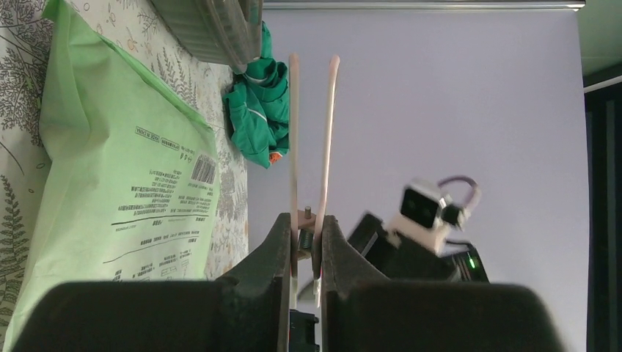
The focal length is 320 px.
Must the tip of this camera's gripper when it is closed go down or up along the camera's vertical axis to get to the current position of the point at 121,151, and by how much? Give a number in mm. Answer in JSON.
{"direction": "up", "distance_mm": 35}

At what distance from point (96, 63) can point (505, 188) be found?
3.088 feet

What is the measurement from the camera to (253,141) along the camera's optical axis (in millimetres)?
601

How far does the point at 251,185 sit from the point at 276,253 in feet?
2.520

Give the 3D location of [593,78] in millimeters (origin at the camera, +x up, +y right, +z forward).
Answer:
(447, 1241, 1381)

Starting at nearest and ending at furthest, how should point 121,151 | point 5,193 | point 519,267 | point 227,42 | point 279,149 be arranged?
1. point 5,193
2. point 121,151
3. point 227,42
4. point 279,149
5. point 519,267

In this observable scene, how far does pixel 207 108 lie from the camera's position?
474mm

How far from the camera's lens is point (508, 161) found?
0.853m

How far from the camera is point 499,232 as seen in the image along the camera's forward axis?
2.799 feet

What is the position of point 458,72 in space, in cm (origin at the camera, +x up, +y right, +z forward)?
(29.3, 39.9, 85.9)

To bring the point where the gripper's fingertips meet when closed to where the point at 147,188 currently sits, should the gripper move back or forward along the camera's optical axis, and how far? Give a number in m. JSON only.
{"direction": "forward", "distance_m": 0.075}

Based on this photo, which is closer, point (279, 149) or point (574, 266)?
point (279, 149)

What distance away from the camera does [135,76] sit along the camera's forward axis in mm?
203

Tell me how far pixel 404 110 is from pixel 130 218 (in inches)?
30.68

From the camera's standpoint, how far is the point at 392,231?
0.332 m

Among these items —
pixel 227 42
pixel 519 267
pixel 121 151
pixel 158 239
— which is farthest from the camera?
pixel 519 267

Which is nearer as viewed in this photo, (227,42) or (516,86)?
(227,42)

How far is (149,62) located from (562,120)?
1014mm

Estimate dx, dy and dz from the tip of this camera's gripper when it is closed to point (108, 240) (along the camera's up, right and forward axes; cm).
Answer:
(-1.8, -12.2, 4.0)

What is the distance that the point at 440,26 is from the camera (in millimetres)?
864

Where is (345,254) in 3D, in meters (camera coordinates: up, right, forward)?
(-0.022, 0.010, 0.093)

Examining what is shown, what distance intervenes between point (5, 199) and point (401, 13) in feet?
3.090

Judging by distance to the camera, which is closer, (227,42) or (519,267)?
(227,42)

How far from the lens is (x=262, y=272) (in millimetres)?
80

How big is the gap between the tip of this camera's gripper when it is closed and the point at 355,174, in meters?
0.721

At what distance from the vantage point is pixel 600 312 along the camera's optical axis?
4.822 feet

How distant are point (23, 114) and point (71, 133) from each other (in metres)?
0.024
